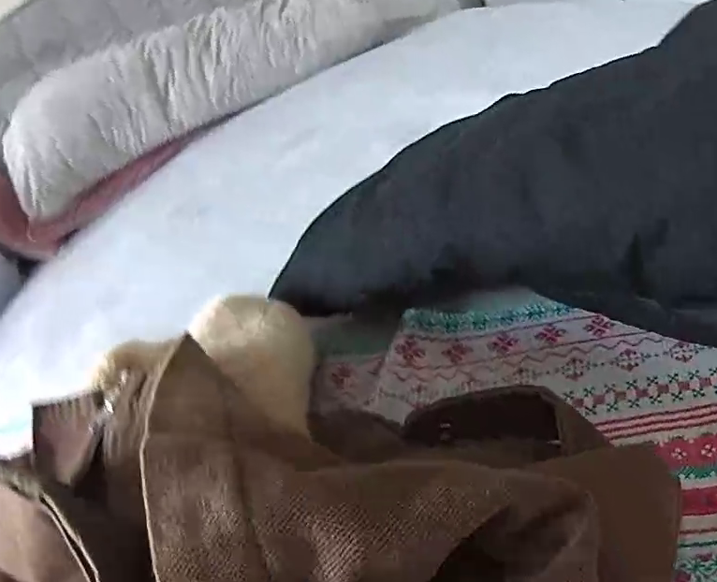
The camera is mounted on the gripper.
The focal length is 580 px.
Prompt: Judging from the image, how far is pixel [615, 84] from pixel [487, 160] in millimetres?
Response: 100

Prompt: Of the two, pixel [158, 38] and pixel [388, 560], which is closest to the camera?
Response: pixel [388, 560]

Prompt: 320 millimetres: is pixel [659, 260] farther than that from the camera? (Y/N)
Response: N

